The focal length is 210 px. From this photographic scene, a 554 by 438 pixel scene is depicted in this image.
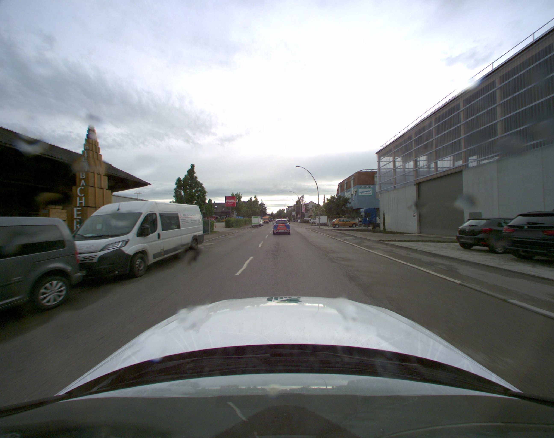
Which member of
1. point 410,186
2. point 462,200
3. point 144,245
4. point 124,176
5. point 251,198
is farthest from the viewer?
point 251,198

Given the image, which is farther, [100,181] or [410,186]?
[410,186]

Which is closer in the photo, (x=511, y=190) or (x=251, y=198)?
(x=511, y=190)

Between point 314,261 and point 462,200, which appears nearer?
point 314,261

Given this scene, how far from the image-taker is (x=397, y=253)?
28.4ft

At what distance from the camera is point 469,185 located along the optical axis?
17.9 metres

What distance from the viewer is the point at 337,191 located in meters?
58.5

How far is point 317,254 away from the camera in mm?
8770

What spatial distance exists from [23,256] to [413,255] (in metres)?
10.9

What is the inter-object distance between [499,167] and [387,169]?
53.5 ft

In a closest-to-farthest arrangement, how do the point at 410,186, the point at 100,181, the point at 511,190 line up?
1. the point at 100,181
2. the point at 511,190
3. the point at 410,186

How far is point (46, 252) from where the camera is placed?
408cm

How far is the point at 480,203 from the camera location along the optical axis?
16969 mm

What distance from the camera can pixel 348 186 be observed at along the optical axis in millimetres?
48810

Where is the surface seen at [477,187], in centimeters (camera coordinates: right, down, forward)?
(1628, -250, 1716)

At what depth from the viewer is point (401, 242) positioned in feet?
39.3

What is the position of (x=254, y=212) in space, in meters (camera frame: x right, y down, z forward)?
(-8.65, -1.86, 67.08)

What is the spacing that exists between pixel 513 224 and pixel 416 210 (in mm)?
19730

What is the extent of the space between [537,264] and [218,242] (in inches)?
627

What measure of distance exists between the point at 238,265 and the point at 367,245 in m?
7.39

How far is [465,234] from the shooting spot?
9.39 m

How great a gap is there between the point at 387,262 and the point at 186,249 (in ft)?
27.6

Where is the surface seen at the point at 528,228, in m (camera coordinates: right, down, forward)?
(7.92, 0.35, 6.64)
